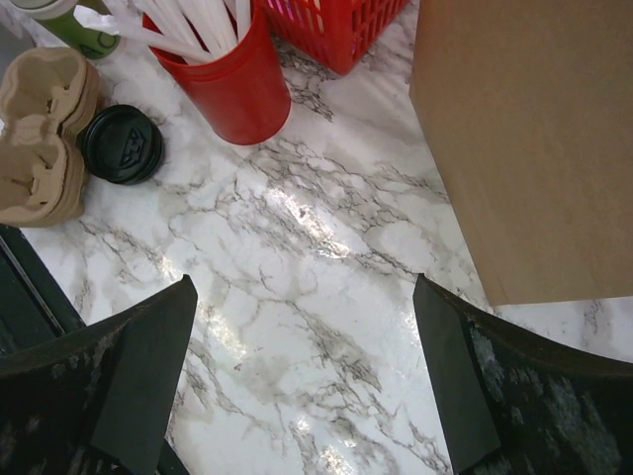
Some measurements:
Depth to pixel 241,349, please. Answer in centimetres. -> 42.5 centimetres.
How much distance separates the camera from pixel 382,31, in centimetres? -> 47.5 centimetres.
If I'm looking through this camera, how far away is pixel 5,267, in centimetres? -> 48.3 centimetres.
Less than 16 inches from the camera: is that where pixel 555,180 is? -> Yep.
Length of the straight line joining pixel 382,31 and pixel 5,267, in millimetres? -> 556 millimetres.
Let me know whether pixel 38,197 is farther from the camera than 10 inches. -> Yep.
